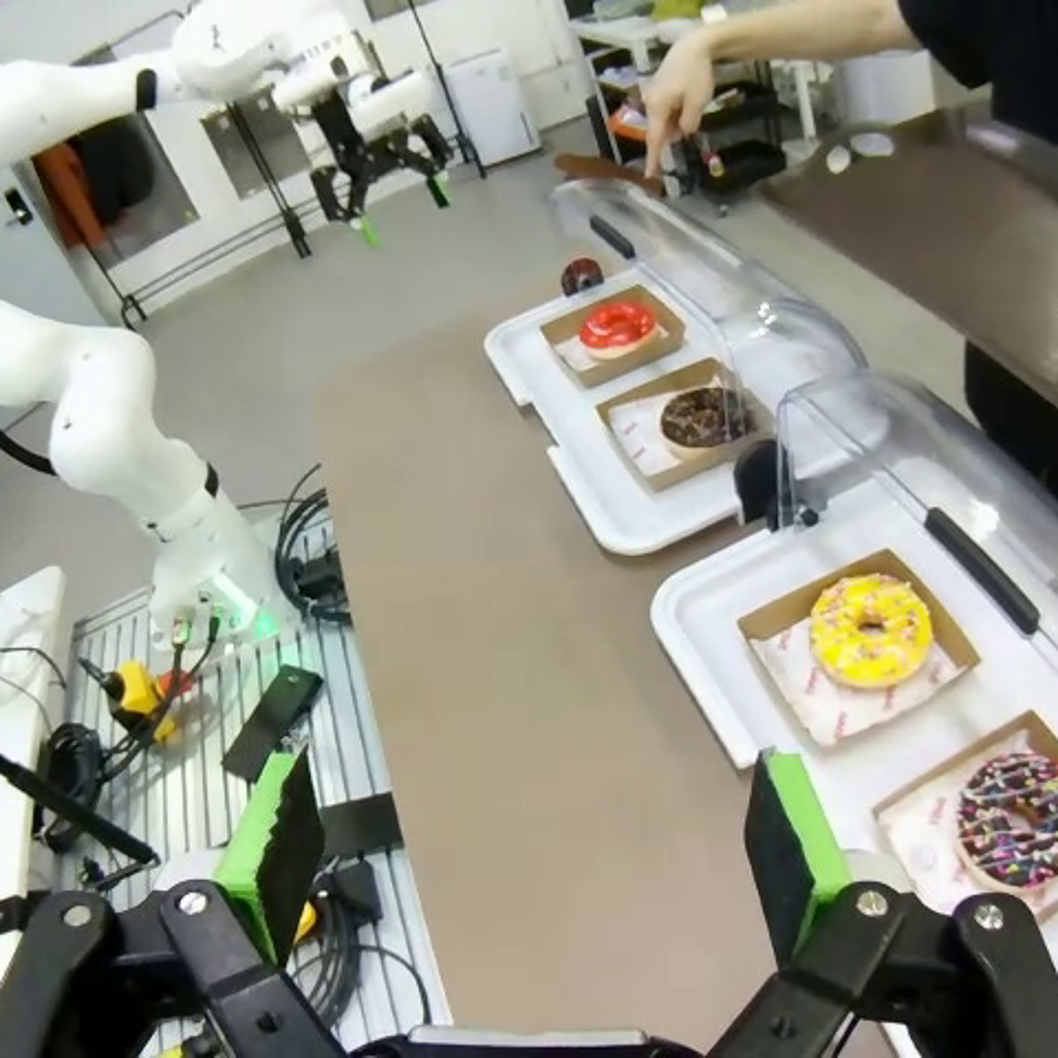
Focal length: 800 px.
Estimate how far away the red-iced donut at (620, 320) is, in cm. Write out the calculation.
Physical size ≈ 8.8 cm
Edges: (581, 330), (655, 317)
Size in pixels = sqrt((655 - 581)^2 + (330 - 317)^2) = 75 px
Distance = focal length * physical size / size in pixels = 800 * 8.8 / 75 = 93.9 cm
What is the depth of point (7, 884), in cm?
77.4
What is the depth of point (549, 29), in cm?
372.4
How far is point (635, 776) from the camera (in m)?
0.568
